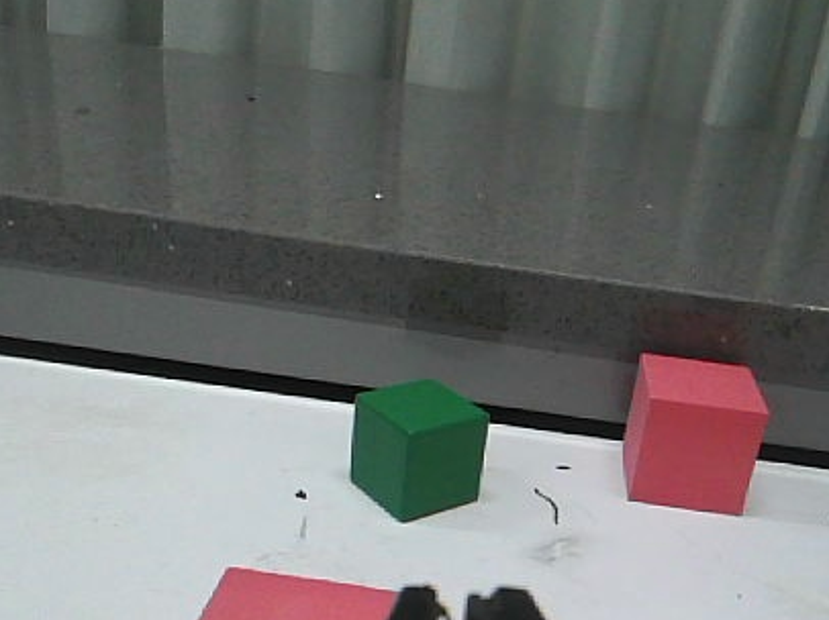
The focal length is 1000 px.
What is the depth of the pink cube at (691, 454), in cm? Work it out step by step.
Real size ≈ 7.8 cm
Edges: (684, 506), (706, 362)
Size in the image = √((706 − 684)² + (506 − 362)²) = 146 px
Distance from the camera = focal length × real size ÷ size in the image = 1000 × 7.8 ÷ 146 = 53.4 cm
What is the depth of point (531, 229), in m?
0.617
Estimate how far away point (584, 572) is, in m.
0.458
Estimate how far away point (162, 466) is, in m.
0.498
